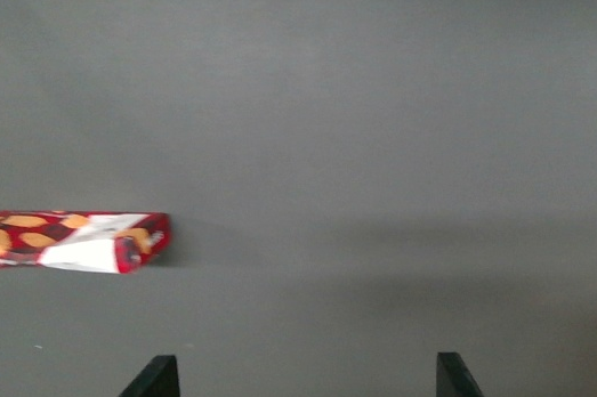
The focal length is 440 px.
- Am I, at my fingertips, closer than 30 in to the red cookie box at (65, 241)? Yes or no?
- yes
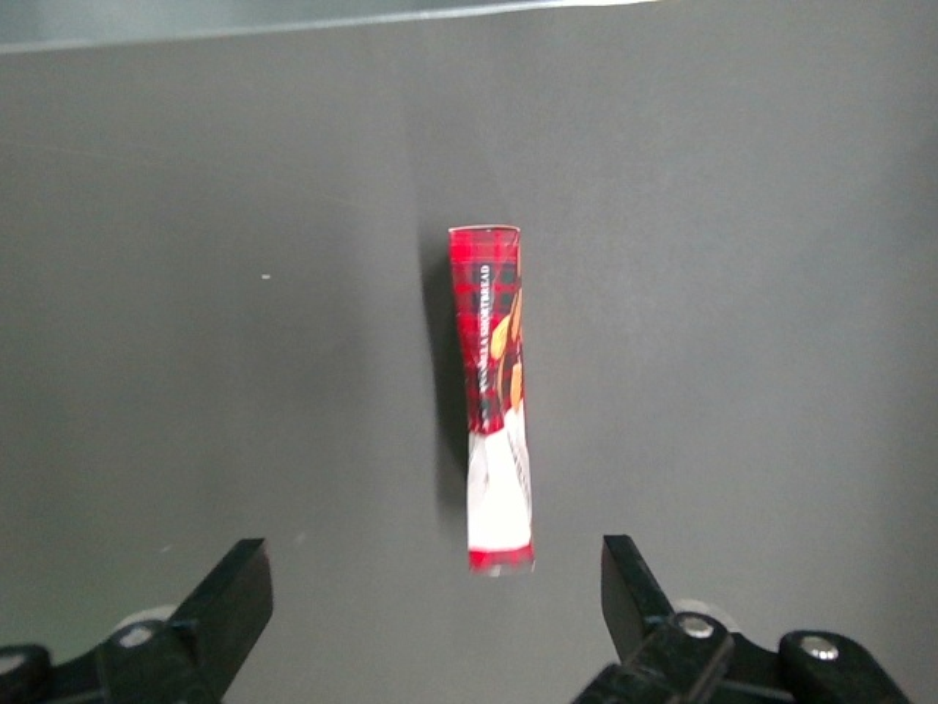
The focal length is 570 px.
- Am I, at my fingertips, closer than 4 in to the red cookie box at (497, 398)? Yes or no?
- no
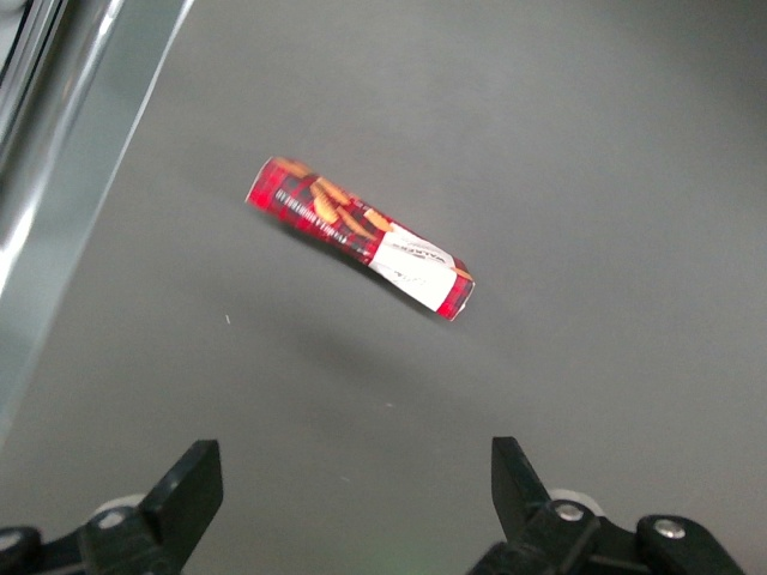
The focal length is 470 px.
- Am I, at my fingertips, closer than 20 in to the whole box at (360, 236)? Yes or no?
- yes
